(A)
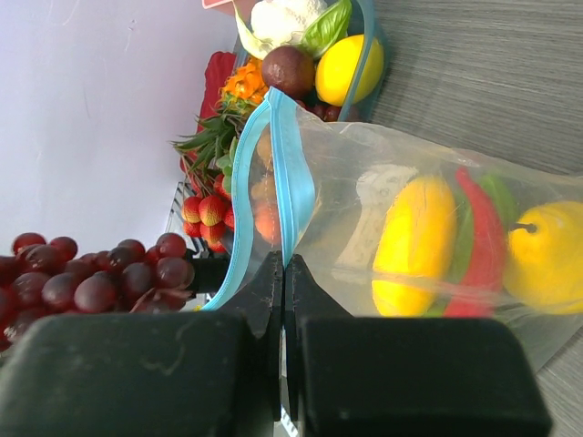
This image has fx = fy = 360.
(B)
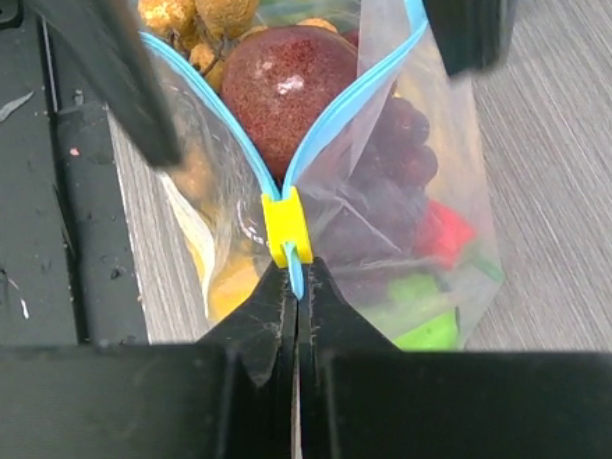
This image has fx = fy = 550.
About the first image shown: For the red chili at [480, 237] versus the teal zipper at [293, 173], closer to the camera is the teal zipper.
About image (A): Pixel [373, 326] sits 3.5 centimeters from the camera.
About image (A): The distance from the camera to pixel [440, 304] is 25.8 centimeters.
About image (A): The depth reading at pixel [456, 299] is 26.3 centimeters.
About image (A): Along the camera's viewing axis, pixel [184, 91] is 74.2 centimeters out.
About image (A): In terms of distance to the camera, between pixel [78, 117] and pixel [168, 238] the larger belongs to pixel [78, 117].
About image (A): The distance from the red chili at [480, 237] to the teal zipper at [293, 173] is 18.1 centimeters.
